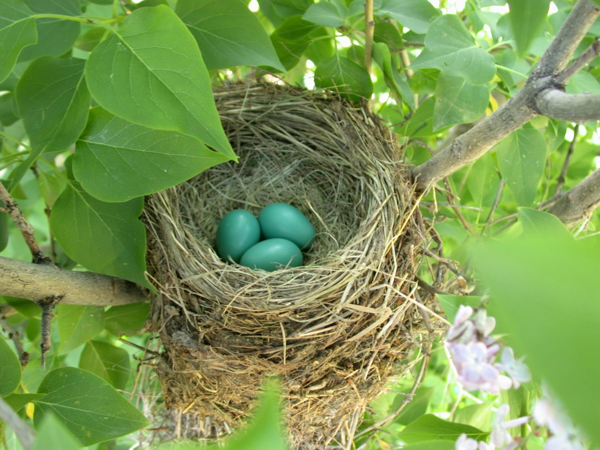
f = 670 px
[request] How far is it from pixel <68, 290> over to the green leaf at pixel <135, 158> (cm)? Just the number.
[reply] 6.4
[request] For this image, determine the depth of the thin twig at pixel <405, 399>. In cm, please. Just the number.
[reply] 29.0
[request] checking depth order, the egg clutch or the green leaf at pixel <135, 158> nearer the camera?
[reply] green leaf
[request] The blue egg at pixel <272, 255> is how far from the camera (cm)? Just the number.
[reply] 33.9
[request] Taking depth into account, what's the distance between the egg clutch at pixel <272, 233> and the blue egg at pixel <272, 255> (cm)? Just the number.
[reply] 2.6
